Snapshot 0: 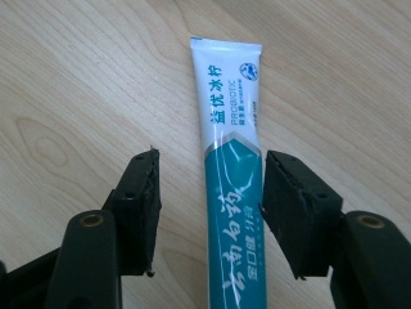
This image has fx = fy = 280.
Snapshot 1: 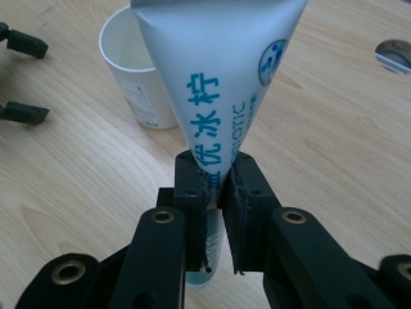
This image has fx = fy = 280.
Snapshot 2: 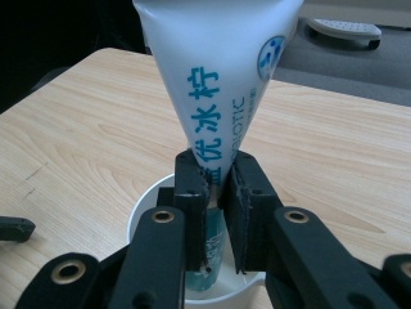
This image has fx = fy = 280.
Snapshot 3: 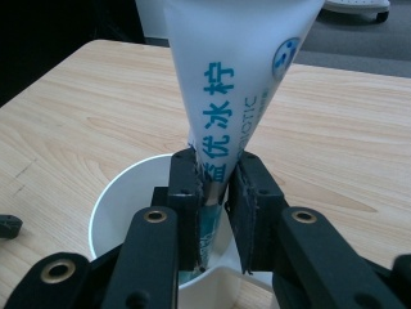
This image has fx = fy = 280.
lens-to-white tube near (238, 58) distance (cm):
6.0
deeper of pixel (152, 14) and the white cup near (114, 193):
pixel (152, 14)
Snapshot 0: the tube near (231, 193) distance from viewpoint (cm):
14.7
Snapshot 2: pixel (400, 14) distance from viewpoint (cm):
109.3
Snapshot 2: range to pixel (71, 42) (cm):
143.6
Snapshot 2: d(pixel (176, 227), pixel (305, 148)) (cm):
27.0
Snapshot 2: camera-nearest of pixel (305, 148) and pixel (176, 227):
pixel (176, 227)
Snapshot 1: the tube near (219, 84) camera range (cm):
6.4
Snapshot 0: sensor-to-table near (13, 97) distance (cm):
17.5
